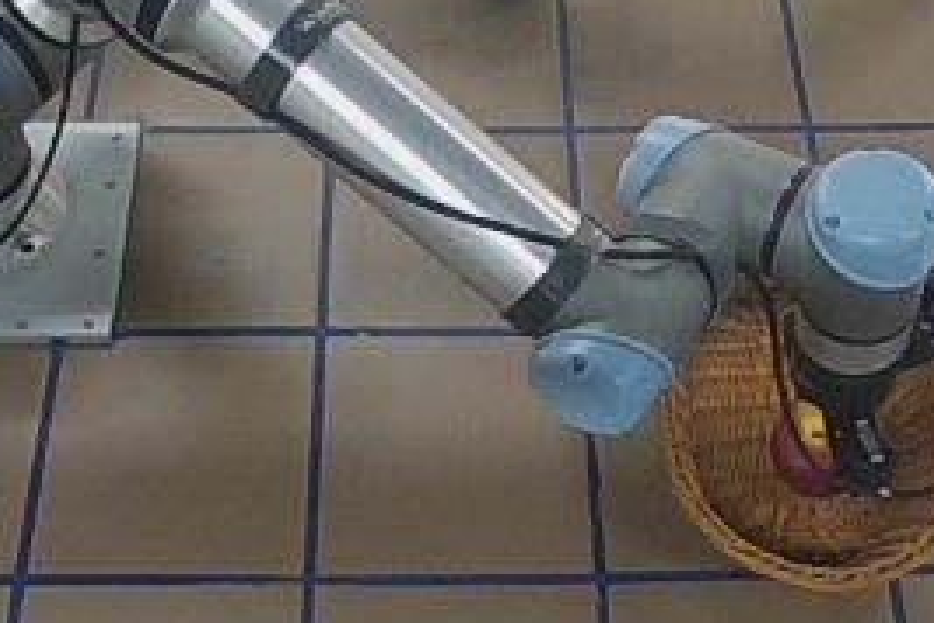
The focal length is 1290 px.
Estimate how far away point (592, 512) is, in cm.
109.4
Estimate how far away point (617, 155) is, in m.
1.278
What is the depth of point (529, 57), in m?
1.352
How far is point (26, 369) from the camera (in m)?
1.162
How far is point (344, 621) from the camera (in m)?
1.049
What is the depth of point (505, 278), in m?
0.739
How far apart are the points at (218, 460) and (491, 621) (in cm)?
27.6
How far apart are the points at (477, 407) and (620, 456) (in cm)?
13.3
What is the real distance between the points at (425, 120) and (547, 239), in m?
0.096
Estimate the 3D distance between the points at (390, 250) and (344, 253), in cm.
4.4
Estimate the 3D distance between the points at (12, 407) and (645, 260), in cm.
64.5
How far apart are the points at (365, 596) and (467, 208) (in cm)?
43.3
